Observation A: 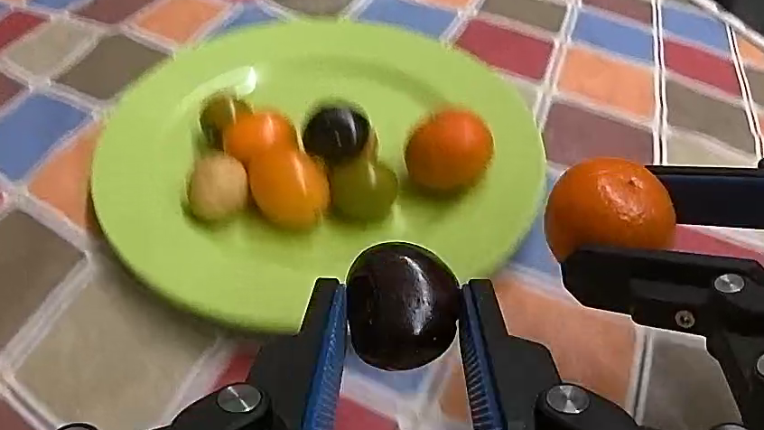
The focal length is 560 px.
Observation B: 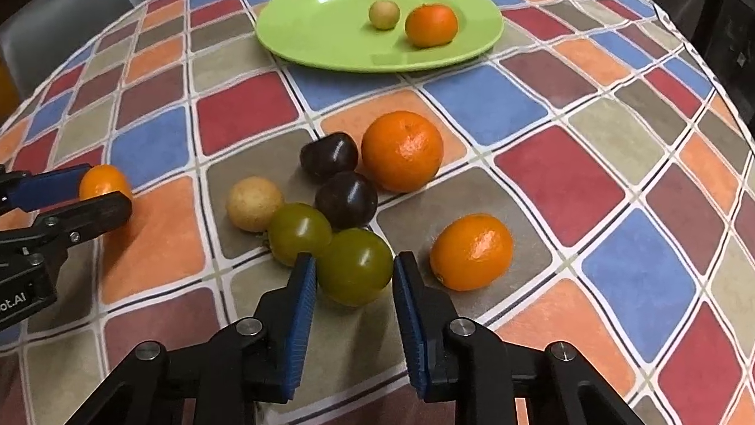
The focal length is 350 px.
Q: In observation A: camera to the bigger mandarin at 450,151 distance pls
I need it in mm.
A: Roughly 242 millimetres.
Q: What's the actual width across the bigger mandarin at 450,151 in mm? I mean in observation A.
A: It's about 38 millimetres across.
